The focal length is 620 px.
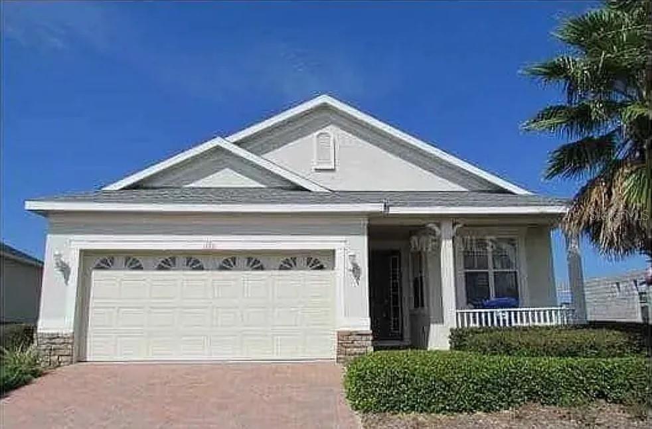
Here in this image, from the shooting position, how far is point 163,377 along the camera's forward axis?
11625 mm

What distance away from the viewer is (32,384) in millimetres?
11242

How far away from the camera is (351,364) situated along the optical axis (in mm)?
10133

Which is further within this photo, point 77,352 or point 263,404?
point 77,352

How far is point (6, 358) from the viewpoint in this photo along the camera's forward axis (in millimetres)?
11836

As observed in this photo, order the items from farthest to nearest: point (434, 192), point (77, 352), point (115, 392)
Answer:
point (434, 192), point (77, 352), point (115, 392)

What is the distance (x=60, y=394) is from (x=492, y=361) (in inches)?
282

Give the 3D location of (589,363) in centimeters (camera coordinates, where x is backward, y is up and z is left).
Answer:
(-939, -228, -403)

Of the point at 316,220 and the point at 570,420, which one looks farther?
the point at 316,220

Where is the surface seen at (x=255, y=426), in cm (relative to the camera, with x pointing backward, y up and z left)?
(-853, -293, 97)

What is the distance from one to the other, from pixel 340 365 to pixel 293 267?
248 cm

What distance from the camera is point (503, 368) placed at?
923cm

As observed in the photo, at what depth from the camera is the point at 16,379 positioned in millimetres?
11023

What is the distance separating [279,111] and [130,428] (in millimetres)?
10950

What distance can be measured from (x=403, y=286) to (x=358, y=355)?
4.54 meters

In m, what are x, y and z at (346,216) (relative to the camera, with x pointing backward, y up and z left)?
(-14.09, -0.04, -0.48)

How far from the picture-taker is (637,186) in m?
9.71

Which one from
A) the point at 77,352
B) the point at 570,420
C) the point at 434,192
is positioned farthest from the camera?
the point at 434,192

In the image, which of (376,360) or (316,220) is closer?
(376,360)

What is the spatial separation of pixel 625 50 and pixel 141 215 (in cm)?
1015

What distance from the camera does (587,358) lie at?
1035 centimetres

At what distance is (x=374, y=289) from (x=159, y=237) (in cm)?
677

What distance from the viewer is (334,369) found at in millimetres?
12445
